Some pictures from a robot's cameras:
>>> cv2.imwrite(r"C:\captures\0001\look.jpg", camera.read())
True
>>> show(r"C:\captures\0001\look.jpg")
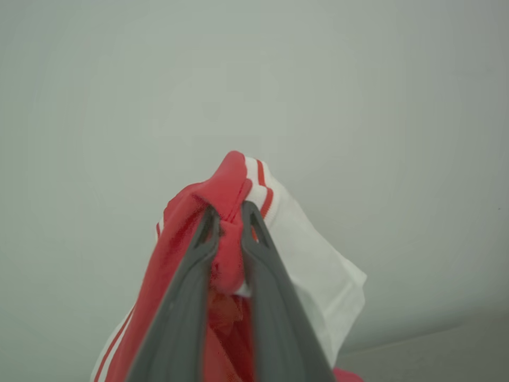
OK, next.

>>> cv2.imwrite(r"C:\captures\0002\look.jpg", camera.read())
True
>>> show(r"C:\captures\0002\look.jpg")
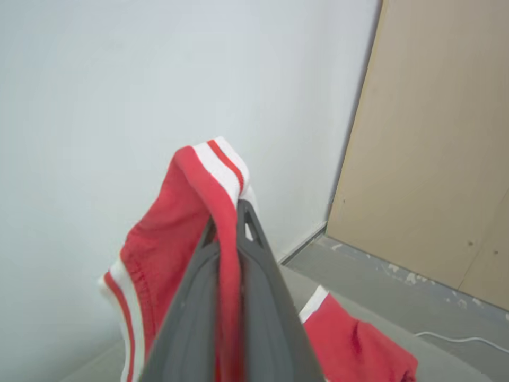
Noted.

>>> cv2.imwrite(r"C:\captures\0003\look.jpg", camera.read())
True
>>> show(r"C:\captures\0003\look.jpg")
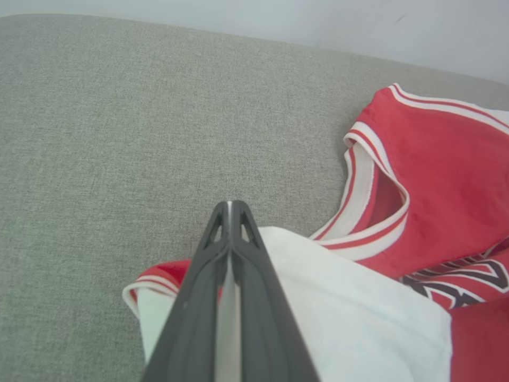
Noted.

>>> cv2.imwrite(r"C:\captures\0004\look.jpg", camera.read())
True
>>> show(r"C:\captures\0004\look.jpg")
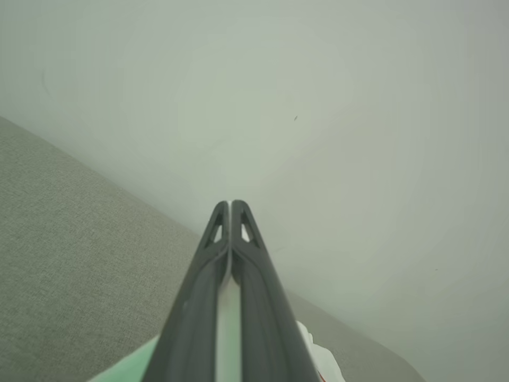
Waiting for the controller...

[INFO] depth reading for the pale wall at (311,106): 0.515 metres
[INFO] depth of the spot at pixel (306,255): 0.634 metres
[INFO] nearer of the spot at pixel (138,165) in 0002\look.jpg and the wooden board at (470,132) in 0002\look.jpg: the spot at pixel (138,165) in 0002\look.jpg
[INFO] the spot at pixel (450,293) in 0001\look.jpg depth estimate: 0.684 metres
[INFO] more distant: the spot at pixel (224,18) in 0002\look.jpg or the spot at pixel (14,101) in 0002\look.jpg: the spot at pixel (224,18) in 0002\look.jpg
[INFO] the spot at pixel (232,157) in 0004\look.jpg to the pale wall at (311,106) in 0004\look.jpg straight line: 0.180 metres
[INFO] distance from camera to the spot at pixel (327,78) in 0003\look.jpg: 0.289 metres
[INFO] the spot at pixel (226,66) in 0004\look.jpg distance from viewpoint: 0.468 metres
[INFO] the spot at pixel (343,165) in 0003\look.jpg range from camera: 0.218 metres
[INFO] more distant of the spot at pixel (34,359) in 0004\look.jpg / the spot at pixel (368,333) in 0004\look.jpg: the spot at pixel (368,333) in 0004\look.jpg
